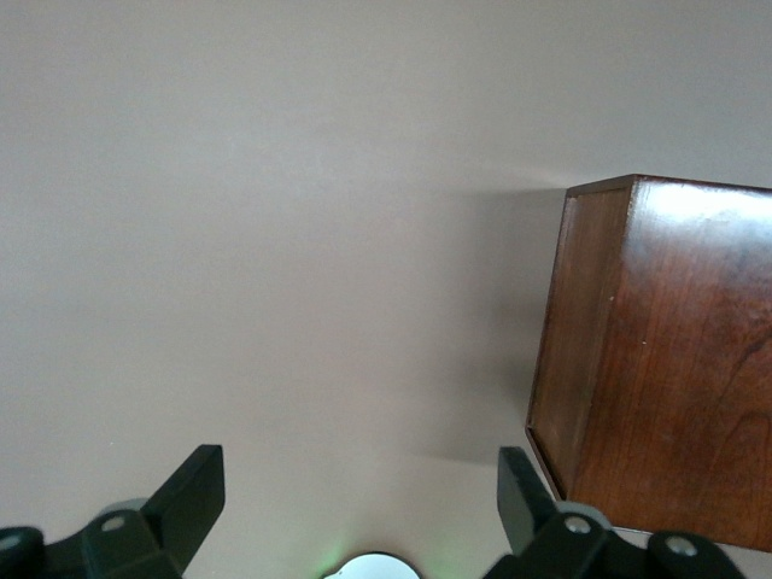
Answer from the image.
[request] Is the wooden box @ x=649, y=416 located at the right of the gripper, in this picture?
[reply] Yes.
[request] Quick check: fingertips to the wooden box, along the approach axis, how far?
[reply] 28 cm.
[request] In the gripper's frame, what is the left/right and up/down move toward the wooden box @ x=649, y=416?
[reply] 26 cm to the right and 8 cm down.
